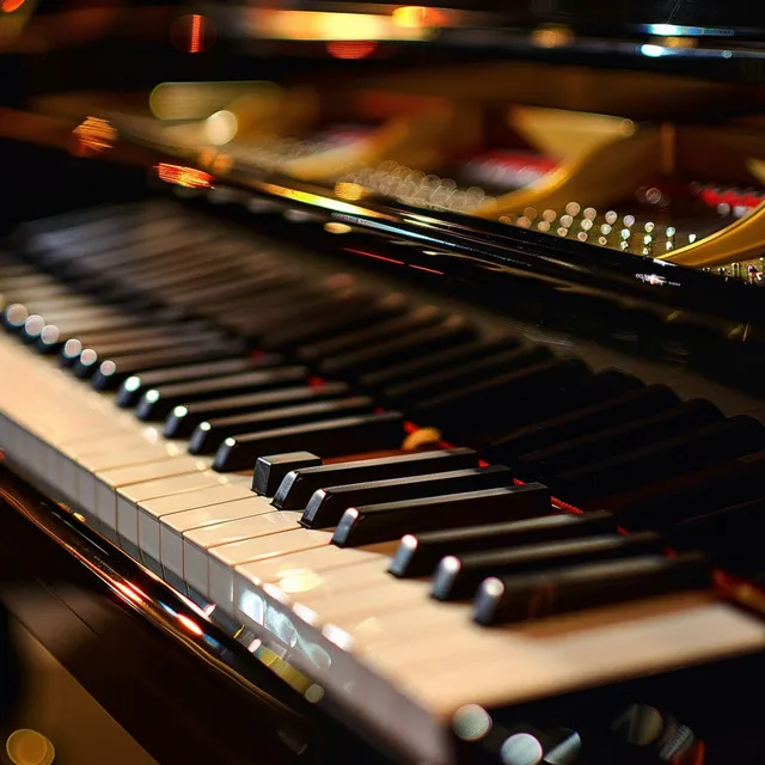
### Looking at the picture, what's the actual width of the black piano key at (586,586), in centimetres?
1.3cm.

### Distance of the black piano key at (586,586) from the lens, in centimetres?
58.2cm.

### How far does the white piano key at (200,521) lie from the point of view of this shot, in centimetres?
65.3cm.

